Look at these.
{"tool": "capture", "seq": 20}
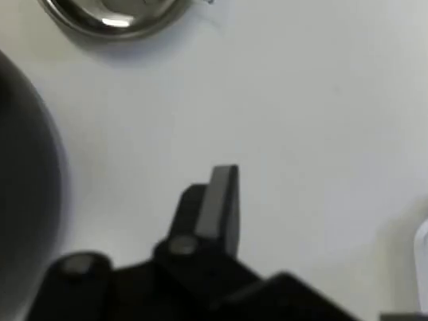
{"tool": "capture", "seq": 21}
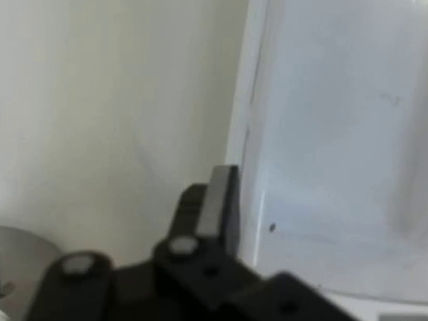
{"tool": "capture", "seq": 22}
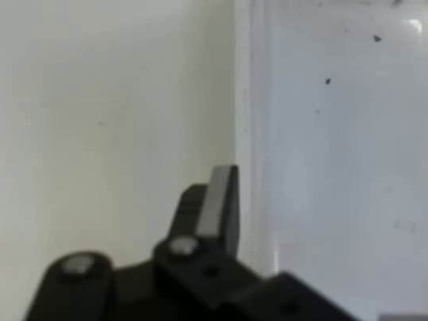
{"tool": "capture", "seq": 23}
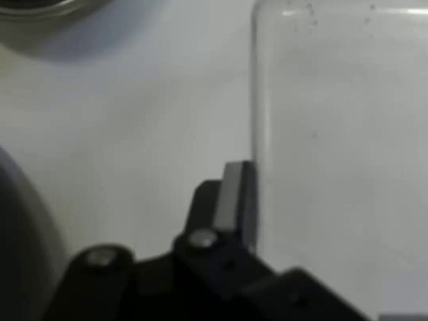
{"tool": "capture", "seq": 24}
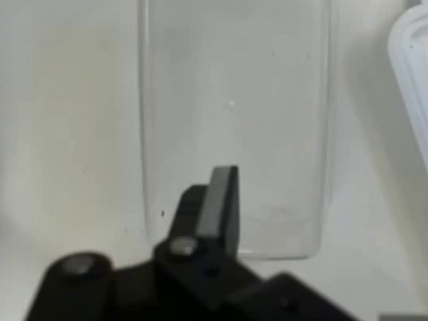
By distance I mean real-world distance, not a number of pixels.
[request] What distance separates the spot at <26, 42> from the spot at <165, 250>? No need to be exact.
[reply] about 24 centimeters
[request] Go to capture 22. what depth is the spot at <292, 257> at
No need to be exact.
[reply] about 24 centimeters
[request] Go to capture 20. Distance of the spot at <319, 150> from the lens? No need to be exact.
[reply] about 37 centimeters
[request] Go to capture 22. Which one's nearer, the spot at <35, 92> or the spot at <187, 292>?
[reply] the spot at <187, 292>
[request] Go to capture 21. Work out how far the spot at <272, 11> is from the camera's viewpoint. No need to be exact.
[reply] about 25 centimeters
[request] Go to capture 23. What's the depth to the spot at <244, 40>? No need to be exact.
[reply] about 26 centimeters
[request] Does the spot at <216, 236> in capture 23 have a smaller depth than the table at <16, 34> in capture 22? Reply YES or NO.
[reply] YES
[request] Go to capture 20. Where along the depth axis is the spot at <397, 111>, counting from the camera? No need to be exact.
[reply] about 35 centimeters
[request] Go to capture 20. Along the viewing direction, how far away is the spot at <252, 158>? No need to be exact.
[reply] about 38 centimeters
